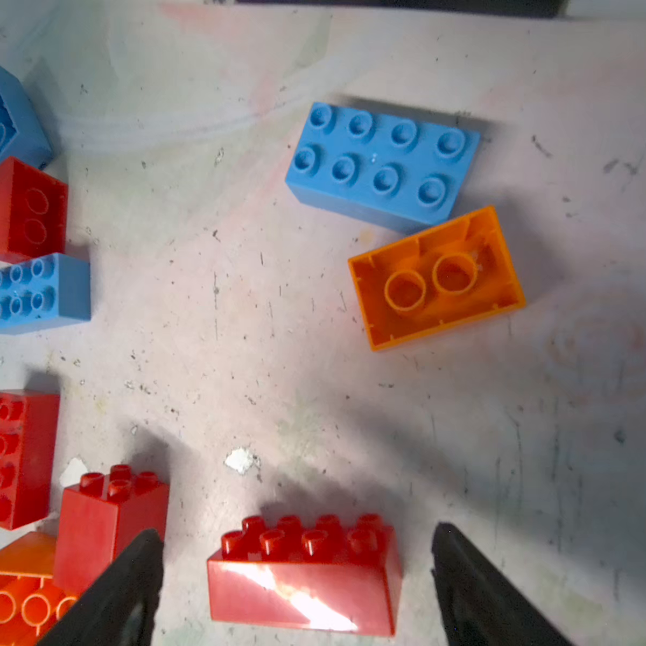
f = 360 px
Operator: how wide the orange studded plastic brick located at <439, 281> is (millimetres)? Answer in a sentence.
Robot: The width of the orange studded plastic brick located at <439, 281> is 33 millimeters.
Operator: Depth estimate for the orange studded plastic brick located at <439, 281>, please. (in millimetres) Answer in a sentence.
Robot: The z-distance from the camera to the orange studded plastic brick located at <439, 281> is 130 millimeters.
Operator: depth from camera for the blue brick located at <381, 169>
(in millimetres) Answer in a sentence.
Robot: The depth of the blue brick located at <381, 169> is 128 millimeters.
